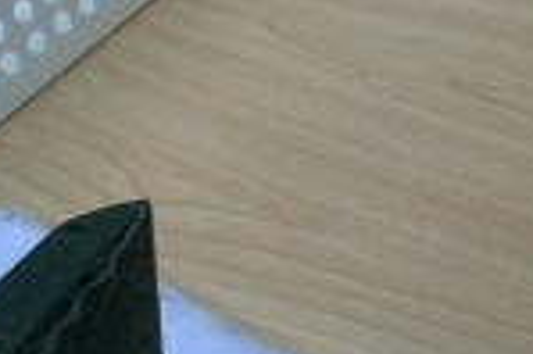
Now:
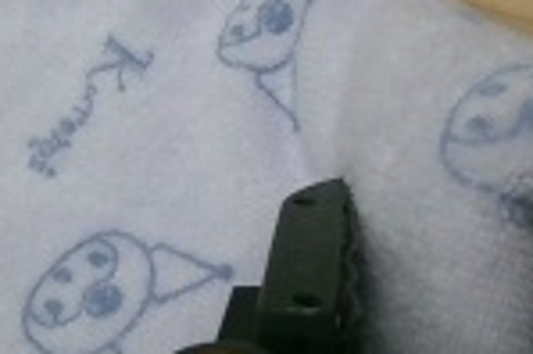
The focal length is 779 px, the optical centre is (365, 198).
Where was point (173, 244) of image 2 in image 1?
out of view
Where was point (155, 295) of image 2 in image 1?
out of view
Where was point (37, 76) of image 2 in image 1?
out of view
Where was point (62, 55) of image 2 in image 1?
out of view
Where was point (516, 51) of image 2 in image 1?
out of view
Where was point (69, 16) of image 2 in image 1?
out of view
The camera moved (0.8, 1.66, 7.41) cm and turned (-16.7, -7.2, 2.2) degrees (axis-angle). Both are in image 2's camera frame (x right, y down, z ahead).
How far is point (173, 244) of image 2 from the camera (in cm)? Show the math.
In image 1: out of view, so can't triangulate
Estimated depth ≈ 9.4 cm
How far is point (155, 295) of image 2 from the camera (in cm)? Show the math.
In image 1: out of view, so can't triangulate
Estimated depth ≈ 9.2 cm
